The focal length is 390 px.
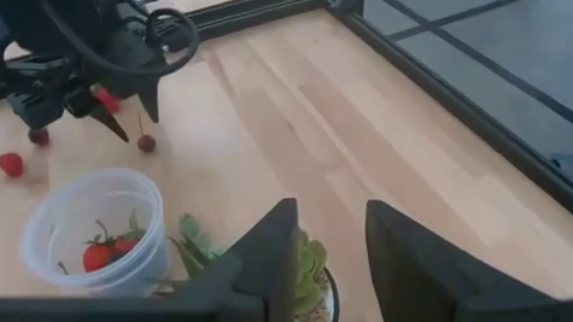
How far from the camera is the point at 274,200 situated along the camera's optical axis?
42.0 cm

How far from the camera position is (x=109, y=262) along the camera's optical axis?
0.353 meters

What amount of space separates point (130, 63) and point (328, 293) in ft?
0.825

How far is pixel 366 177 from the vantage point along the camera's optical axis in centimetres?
43.3

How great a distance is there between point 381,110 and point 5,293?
0.453m

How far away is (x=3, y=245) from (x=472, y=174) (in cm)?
50.1

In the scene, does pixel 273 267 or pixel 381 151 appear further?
pixel 381 151

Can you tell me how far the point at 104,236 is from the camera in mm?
370

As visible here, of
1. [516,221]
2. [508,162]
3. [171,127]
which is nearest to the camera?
[516,221]

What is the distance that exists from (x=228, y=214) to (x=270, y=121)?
0.150 meters

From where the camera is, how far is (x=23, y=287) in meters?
0.367

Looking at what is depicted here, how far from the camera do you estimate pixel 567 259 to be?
1.153ft

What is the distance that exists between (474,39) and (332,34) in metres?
2.090

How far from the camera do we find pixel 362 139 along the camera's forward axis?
0.475m

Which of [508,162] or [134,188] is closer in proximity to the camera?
[134,188]

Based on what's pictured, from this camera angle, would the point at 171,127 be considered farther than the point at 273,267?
Yes

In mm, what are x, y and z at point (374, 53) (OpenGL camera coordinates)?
(137, 167, -600)

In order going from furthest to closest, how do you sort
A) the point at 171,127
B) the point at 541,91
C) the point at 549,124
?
the point at 541,91 > the point at 549,124 > the point at 171,127

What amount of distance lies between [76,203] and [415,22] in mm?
2587

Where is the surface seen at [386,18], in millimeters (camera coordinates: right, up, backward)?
(673, 955, -2577)

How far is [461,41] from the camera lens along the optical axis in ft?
7.658

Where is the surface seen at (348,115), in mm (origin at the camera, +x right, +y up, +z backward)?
(81, 60, -508)

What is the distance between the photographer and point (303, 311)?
0.268 m
